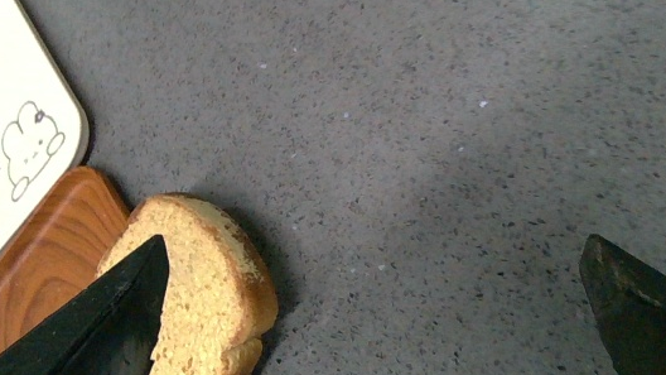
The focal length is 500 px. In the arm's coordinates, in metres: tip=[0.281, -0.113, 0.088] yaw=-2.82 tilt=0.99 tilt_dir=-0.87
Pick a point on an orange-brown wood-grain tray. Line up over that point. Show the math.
Orange-brown wood-grain tray: at (51, 260)
Spot straight below the gripper: (498, 291)
Error right in the picture ≈ -0.293 m
Error up in the picture ≈ 0.024 m
Picture right, in the arm's axes = (cos(yaw), sin(yaw)) = (cos(-2.82), sin(-2.82)) = (-0.949, -0.316)
Picture up, in the arm's axes = (-sin(yaw), cos(yaw)) = (0.316, -0.949)
Move = error right × picture right + error up × picture up = -0.293 × (-0.949, -0.316) + 0.024 × (0.316, -0.949) = (0.286, 0.070) m
New position = tip + move = (0.281, -0.113) + (0.286, 0.070) = (0.567, -0.043) m
Length of the move = √(0.286² + 0.070²) = 0.294 m
Lined up already (within 0.02 m)? 0.294 ≥ 0.02, so no
